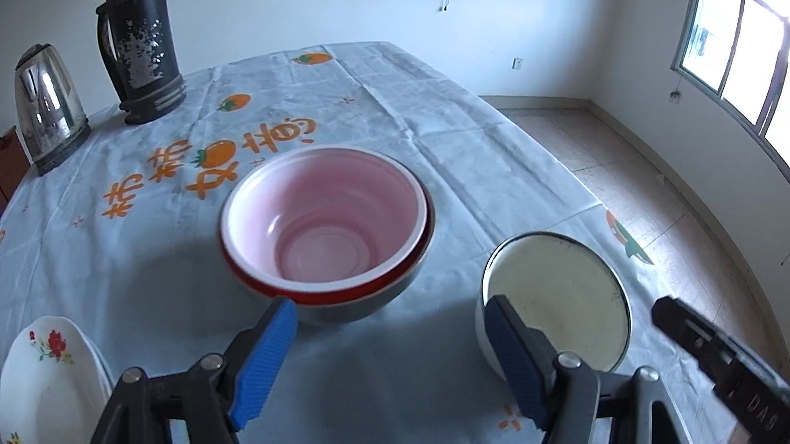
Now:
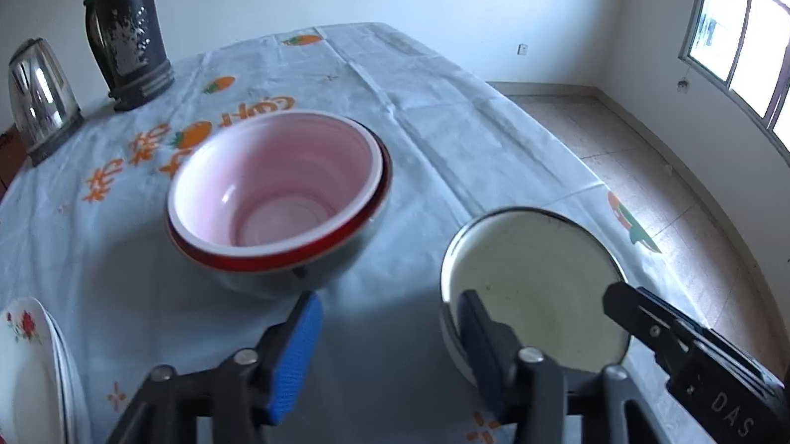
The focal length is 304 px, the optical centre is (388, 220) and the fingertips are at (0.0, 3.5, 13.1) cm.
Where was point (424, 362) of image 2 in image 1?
[461, 363]
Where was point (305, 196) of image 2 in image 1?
[343, 226]
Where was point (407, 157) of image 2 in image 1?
[429, 181]
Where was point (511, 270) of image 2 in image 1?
[528, 284]
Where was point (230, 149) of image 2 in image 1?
[273, 181]
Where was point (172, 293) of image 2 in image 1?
[214, 315]
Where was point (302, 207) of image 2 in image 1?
[342, 238]
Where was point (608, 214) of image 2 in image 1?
[606, 231]
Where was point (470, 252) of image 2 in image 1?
[498, 270]
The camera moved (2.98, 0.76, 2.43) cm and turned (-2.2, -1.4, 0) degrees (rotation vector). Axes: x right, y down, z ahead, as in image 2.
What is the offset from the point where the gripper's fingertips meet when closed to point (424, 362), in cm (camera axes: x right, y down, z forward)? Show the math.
Match in image 1: (461, 363)
Lens distortion: too large to triangulate
Depth by eye ≈ 14.7 cm
Right of the camera ≈ 1.9 cm
Down from the camera ≈ 7.5 cm
Offset = (right, down, depth) − fingertips = (1.9, 7.5, 14.7) − (0.0, 3.5, 13.1) = (1.9, 4.0, 1.6) cm
Between the fingers? no
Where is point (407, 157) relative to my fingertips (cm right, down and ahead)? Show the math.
Match in image 1: (429, 181)
Lens distortion: small
Without the rotation = (429, 181) rotated by (2.2, 1.4, 0) degrees = (437, 169)
Parallax in x = 437 − 407 = 30 px
Pixels from centre = 437 − 388 = 49 px
Depth = (focal length × move right − pixels from centre × move ahead) ÷ parallax = (304 × 2.98 − 49 × 2.43) ÷ 30 = (905.92 − 119.07) ÷ 30 = 786.85 ÷ 30 = 26.2 cm
Right of the camera = (x − centre x) × depth ÷ focal length = (407 − 388) × 26.2 ÷ 304 = 1.6 cm
Down from the camera = (y − centre y) × depth ÷ focal length = (157 − 220) × 26.2 ÷ 304 = -5.4 cm
Offset = (right, down, depth) − fingertips = (1.6, -5.4, 26.2) − (0.0, 3.5, 13.1) = (1.6, -8.9, 13.1) cm
Between the fingers? no
